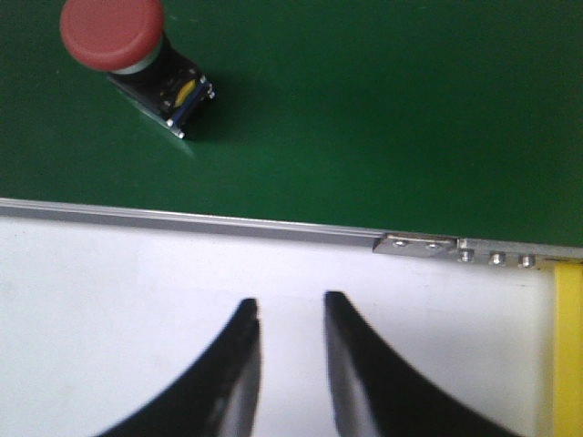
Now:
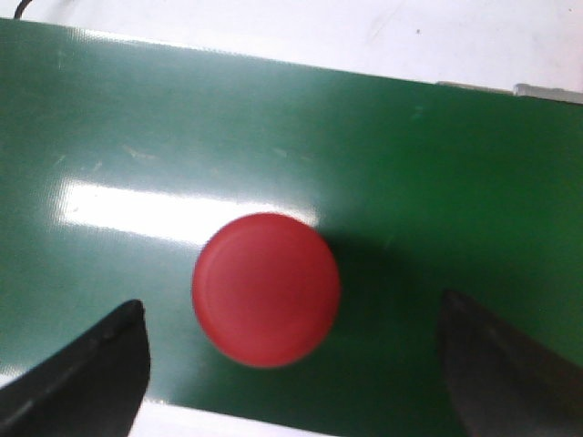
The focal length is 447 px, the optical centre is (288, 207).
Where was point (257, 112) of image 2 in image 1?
out of view
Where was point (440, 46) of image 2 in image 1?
out of view
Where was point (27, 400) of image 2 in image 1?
on the gripper
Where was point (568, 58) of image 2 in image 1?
out of view
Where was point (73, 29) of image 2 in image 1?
out of view
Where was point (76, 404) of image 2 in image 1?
on the gripper
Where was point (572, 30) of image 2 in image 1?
out of view
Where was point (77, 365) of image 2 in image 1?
on the gripper
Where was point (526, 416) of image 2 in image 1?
on the gripper
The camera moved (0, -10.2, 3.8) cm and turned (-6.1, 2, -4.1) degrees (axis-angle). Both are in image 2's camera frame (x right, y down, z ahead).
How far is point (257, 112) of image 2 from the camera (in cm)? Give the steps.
Same point in image 1: out of view, so can't triangulate
Estimated depth ~ 19.3 cm
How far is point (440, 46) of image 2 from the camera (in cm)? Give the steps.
Same point in image 1: out of view, so can't triangulate
Estimated depth ~ 26.6 cm
